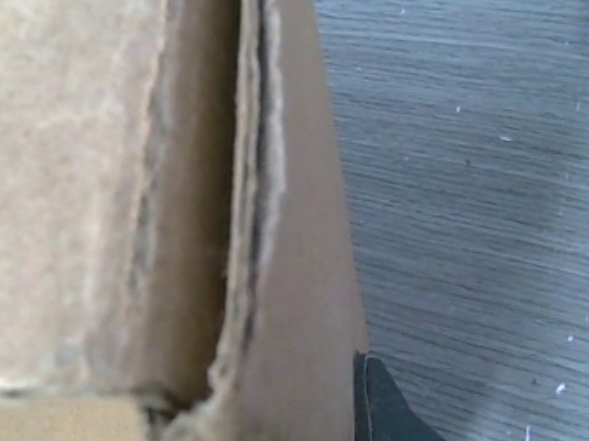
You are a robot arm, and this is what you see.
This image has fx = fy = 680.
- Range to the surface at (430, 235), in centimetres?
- About 25.2 centimetres from the camera.
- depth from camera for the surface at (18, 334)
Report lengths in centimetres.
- 4.7 centimetres from the camera.
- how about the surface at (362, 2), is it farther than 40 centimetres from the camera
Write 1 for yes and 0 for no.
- 0
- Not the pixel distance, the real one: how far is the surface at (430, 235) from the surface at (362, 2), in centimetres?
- I'd say 9.8 centimetres.
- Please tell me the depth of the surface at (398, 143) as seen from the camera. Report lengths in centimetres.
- Roughly 26.3 centimetres from the viewpoint.
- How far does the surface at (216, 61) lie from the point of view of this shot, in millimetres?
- Approximately 63 millimetres.
